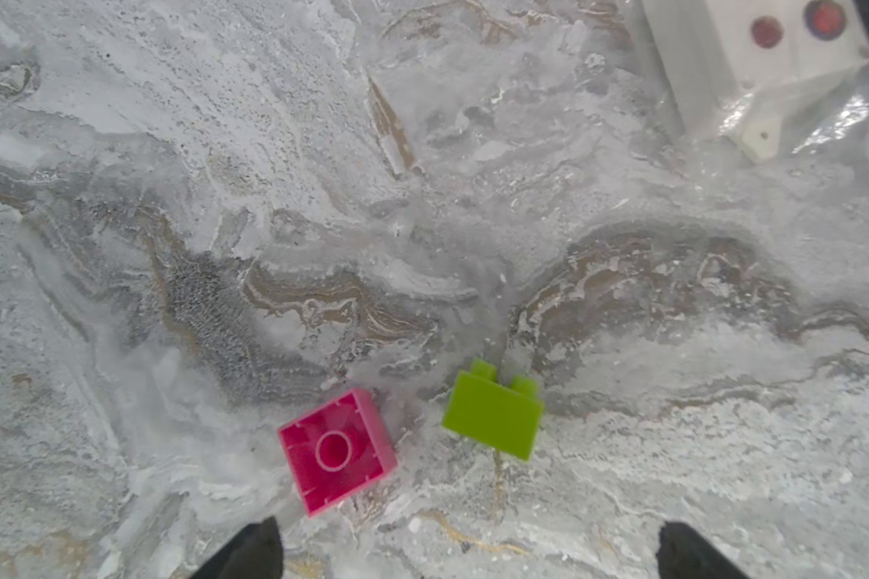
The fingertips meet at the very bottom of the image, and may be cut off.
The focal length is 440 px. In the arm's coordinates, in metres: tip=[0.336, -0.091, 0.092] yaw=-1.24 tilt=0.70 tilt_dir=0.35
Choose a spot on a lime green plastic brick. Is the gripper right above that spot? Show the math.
Lime green plastic brick: at (492, 413)
Going straight down, the gripper lands at: (472, 486)
Offset right in the image ≈ 0.008 m
Offset up in the image ≈ 0.027 m
Image right, in the arm's axes = (cos(yaw), sin(yaw)) = (cos(-1.24), sin(-1.24)) = (0.325, -0.946)
Image up, in the arm's axes = (-sin(yaw), cos(yaw)) = (0.946, 0.325)
Move = offset right * image right + offset up * image up = 0.008 * (0.325, -0.946) + 0.027 * (0.946, 0.325) = (0.028, 0.001) m
Target = tip + move = (0.336, -0.091) + (0.028, 0.001) = (0.364, -0.090) m
Distance to move = sqrt(0.028^2 + 0.001^2) = 0.028 m
Lined up (within 0.02 m)? 0.028 >= 0.02, so no
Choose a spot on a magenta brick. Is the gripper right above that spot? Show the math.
Magenta brick: at (339, 449)
Going straight down, the gripper lands at: (472, 486)
Offset right in the image ≈ -0.049 m
Offset up in the image ≈ 0.015 m
Image right, in the arm's axes = (cos(yaw), sin(yaw)) = (cos(-1.24), sin(-1.24)) = (0.325, -0.946)
Image up, in the arm's axes = (-sin(yaw), cos(yaw)) = (0.946, 0.325)
Move = offset right * image right + offset up * image up = -0.049 * (0.325, -0.946) + 0.015 * (0.946, 0.325) = (-0.002, 0.051) m
Target = tip + move = (0.336, -0.091) + (-0.002, 0.051) = (0.334, -0.040) m
Distance to move = sqrt((-0.002)^2 + 0.051^2) = 0.051 m
Lined up (within 0.02 m)? 0.051 >= 0.02, so no
